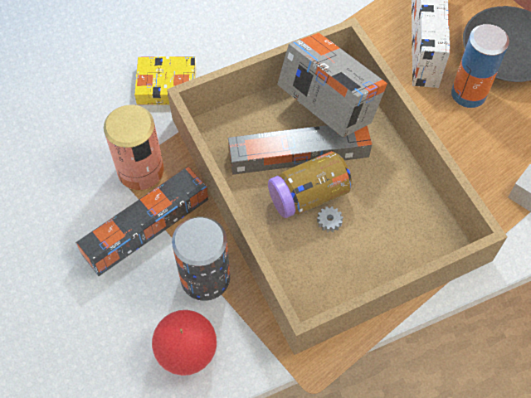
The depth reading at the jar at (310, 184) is one hundred seven centimetres.
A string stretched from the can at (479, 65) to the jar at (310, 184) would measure twenty-nine centimetres.
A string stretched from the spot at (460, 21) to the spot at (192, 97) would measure forty-six centimetres.
